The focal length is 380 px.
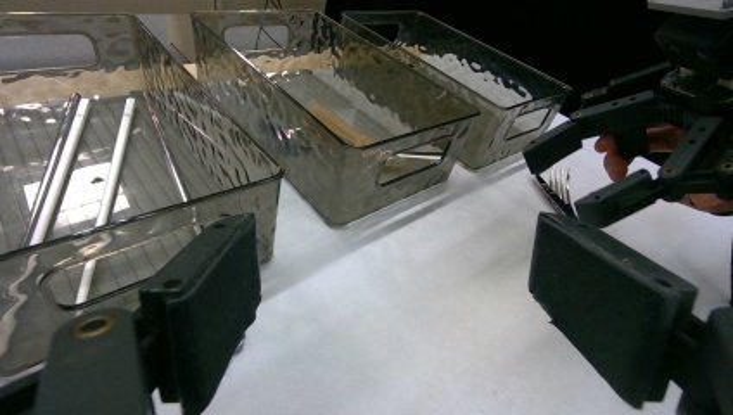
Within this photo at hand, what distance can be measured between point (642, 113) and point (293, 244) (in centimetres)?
25.5

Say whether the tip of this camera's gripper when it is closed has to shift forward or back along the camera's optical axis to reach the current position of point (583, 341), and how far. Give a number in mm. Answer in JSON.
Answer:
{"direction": "back", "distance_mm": 33}

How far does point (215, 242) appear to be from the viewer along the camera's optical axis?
8.0 centimetres

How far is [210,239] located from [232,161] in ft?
0.636

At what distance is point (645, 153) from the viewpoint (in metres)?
0.268

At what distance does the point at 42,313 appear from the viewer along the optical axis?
0.165 m

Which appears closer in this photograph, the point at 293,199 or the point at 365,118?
the point at 293,199

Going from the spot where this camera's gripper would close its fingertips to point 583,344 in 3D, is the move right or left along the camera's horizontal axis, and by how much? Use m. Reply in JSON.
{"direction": "right", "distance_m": 0.037}

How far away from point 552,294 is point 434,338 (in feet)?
0.545

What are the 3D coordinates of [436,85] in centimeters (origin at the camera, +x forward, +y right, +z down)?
(35.6, 6.6, -11.6)

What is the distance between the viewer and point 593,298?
0.077 metres

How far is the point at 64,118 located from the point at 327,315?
28.2 centimetres

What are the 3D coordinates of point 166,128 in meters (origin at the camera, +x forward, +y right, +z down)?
(0.338, -0.181, -0.072)

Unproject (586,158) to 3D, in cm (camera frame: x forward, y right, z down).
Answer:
(48.1, 28.5, -6.4)

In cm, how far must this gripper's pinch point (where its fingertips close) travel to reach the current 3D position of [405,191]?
21.9

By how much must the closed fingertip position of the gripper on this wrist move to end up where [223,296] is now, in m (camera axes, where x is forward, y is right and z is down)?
(-0.037, -0.039, 0.011)

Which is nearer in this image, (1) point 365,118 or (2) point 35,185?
(2) point 35,185

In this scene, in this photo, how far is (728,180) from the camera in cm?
18.7

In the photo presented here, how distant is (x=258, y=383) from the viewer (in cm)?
20.1

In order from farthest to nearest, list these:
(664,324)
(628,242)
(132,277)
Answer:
(628,242) > (132,277) > (664,324)

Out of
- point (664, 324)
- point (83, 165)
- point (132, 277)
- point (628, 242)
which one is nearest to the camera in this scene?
point (664, 324)

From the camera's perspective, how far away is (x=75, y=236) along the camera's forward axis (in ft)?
0.504

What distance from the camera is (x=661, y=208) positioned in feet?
1.394

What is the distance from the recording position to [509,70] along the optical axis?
48.5 cm

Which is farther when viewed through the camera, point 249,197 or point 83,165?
point 83,165

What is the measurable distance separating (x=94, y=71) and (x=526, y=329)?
42.9 cm
